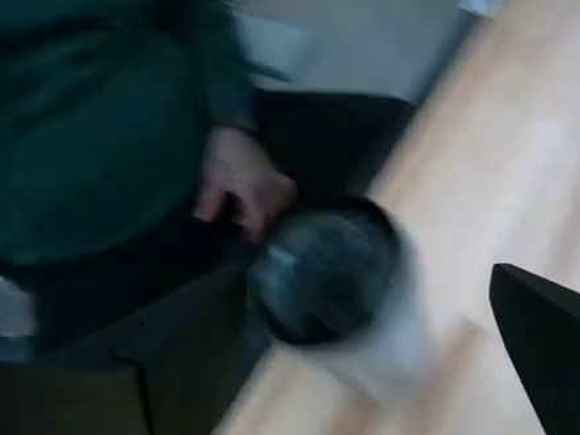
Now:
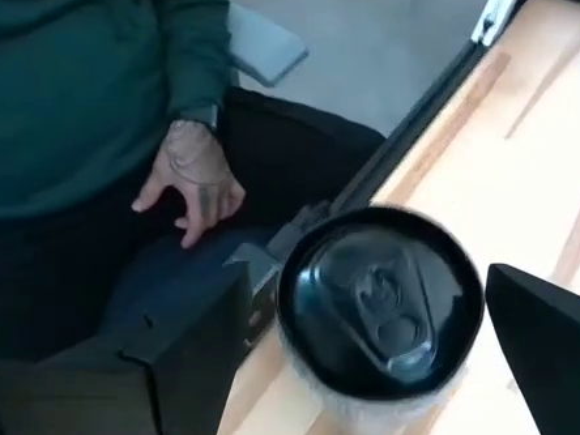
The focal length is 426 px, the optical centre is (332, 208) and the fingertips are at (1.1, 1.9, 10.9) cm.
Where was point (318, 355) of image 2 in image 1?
[290, 331]
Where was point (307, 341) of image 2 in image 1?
[277, 321]
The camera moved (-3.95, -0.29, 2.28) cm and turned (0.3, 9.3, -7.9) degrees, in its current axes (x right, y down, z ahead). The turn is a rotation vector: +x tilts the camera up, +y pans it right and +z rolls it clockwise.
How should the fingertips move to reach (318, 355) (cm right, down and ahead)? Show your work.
In image 1: (290, 331)
Lens distortion: small
With the camera's turn undone = (290, 331) rotated by (-0.3, -9.3, 7.9) degrees = (201, 325)
Parallax in x = 201 - 318 = -117 px
Pixels from centre = 201 - 332 = -131 px
Depth = (focal length * move right - pixels from centre * move ahead) / parallax = (426 * (-3.95) - (-131) * 2.28) / (-117) = (-1682.7 - (-298.68)) / (-117) = -1384.02 / (-117) = 11.8 cm
Right of the camera = (x - centre x) * depth / focal length = (318 - 332) * 11.8 / 426 = -0.4 cm
Down from the camera = (y - centre y) * depth / focal length = (355 - 208) * 11.8 / 426 = 4.1 cm
From the fingertips = (right, down, depth) - fingertips = (-0.4, 4.1, 11.8) - (1.1, 1.9, 10.9) = (-1.5, 2.2, 0.9) cm
Between the fingers? no
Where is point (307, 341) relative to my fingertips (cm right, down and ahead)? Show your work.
In image 1: (277, 321)
Lens distortion: small
With the camera's turn undone = (277, 321) rotated by (-0.3, -9.3, 7.9) degrees = (189, 314)
Parallax in x = 189 - 307 = -118 px
Pixels from centre = 189 - 332 = -143 px
Depth = (focal length * move right - pixels from centre * move ahead) / parallax = (426 * (-3.95) - (-143) * 2.28) / (-118) = (-1682.7 - (-326.04)) / (-118) = -1356.66 / (-118) = 11.5 cm
Right of the camera = (x - centre x) * depth / focal length = (307 - 332) * 11.5 / 426 = -0.7 cm
Down from the camera = (y - centre y) * depth / focal length = (341 - 208) * 11.5 / 426 = 3.6 cm
From the fingertips = (right, down, depth) - fingertips = (-0.7, 3.6, 11.5) - (1.1, 1.9, 10.9) = (-1.8, 1.7, 0.6) cm
Between the fingers? maybe
